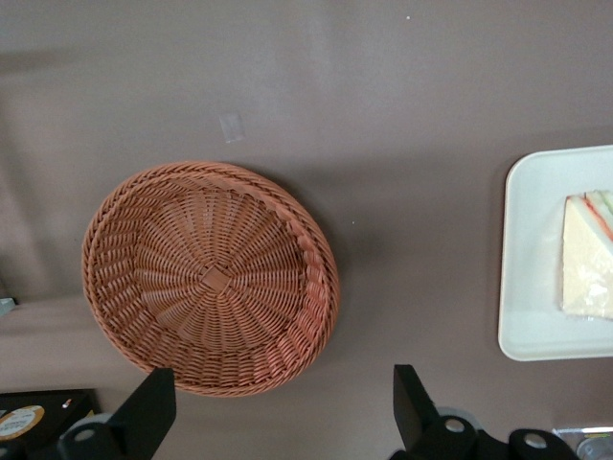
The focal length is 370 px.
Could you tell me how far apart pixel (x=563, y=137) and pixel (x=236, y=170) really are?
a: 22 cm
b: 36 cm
b: 36 cm
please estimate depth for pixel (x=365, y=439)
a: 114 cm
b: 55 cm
b: 55 cm
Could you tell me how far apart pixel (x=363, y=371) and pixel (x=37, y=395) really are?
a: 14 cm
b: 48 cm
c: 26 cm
b: 48 cm
